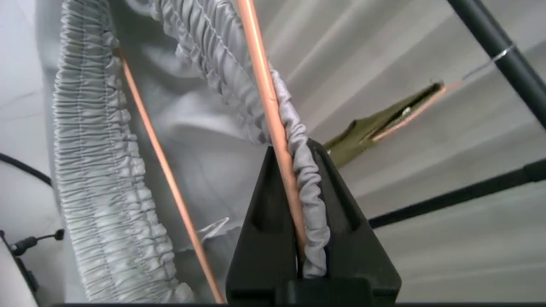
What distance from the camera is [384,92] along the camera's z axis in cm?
103.9

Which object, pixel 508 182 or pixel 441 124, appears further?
pixel 441 124

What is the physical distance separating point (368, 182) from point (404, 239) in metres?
0.283

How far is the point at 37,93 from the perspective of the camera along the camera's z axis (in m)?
1.042

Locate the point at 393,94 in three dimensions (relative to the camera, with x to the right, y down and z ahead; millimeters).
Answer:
(447, -212, 1017)

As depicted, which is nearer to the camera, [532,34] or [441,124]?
[532,34]

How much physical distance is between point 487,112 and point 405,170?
33.1cm

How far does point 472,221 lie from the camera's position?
963 millimetres

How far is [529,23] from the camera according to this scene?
70.5 cm

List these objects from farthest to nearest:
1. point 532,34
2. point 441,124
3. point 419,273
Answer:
point 419,273 → point 441,124 → point 532,34

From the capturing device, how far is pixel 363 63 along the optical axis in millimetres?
1060

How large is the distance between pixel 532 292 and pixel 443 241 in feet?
0.901

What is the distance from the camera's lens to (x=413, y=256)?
3.797ft

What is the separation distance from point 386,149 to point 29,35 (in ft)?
5.024

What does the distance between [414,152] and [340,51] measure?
48.5 cm

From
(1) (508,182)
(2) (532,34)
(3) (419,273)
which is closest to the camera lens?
(1) (508,182)

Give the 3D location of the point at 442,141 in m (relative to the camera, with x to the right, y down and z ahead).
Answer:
(0.591, -0.033, 0.956)

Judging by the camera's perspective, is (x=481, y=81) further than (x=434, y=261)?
No

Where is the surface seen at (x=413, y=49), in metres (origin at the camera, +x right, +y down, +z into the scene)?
(0.475, -0.346, 0.927)

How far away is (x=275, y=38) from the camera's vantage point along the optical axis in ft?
4.319

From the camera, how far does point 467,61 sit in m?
0.830

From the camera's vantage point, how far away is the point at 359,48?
1.052 m

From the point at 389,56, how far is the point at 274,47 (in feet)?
1.845
